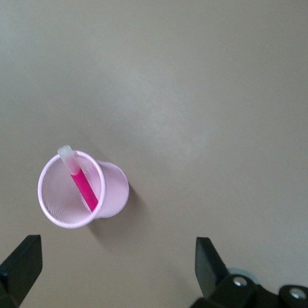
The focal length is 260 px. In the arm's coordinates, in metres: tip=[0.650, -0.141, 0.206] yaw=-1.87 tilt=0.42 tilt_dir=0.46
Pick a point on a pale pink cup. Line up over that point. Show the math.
Pale pink cup: at (106, 190)
Where the gripper would land: (173, 229)
Offset right in the picture ~ -0.056 m
Offset up in the picture ~ 0.047 m
Picture right, in the arm's axes = (cos(yaw), sin(yaw)) = (cos(-1.87), sin(-1.87)) = (-0.295, -0.956)
Picture up, in the arm's axes = (-sin(yaw), cos(yaw)) = (0.956, -0.295)
Move = offset right * picture right + offset up * picture up = -0.056 * (-0.295, -0.956) + 0.047 * (0.956, -0.295) = (0.061, 0.040) m
Target = tip + move = (0.650, -0.141) + (0.061, 0.040) = (0.711, -0.101) m
Length of the move = sqrt(0.061**2 + 0.040**2) = 0.073 m
Lined up already (within 0.02 m)? 0.073 >= 0.02, so no
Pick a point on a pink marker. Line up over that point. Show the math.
Pink marker: at (82, 184)
Where the gripper would land: (173, 229)
Offset right in the picture ~ -0.098 m
Offset up in the picture ~ 0.060 m
Picture right, in the arm's axes = (cos(yaw), sin(yaw)) = (cos(-1.87), sin(-1.87)) = (-0.295, -0.956)
Picture up, in the arm's axes = (-sin(yaw), cos(yaw)) = (0.956, -0.295)
Move = offset right * picture right + offset up * picture up = -0.098 * (-0.295, -0.956) + 0.060 * (0.956, -0.295) = (0.086, 0.076) m
Target = tip + move = (0.650, -0.141) + (0.086, 0.076) = (0.736, -0.065) m
Length of the move = sqrt(0.086**2 + 0.076**2) = 0.115 m
Lined up already (within 0.02 m)? 0.115 >= 0.02, so no
